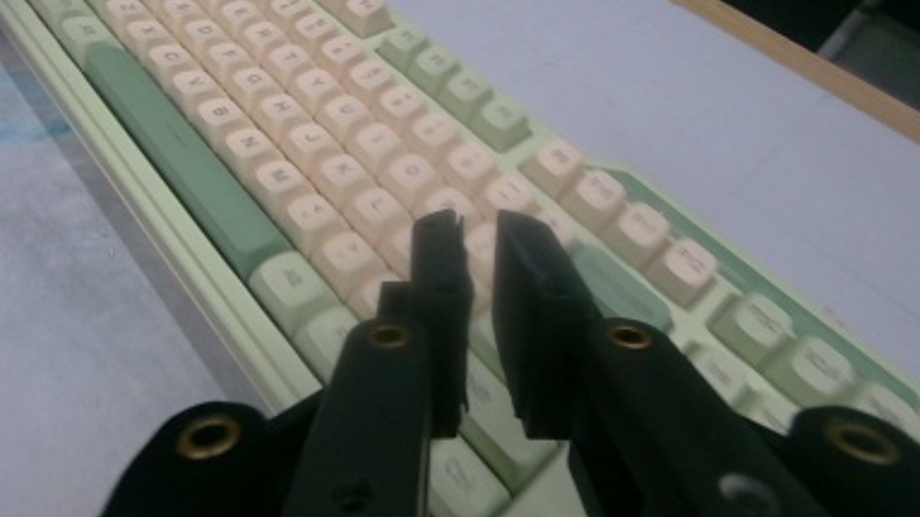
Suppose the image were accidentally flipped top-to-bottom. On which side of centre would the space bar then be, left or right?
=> left
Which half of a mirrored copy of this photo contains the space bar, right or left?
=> right
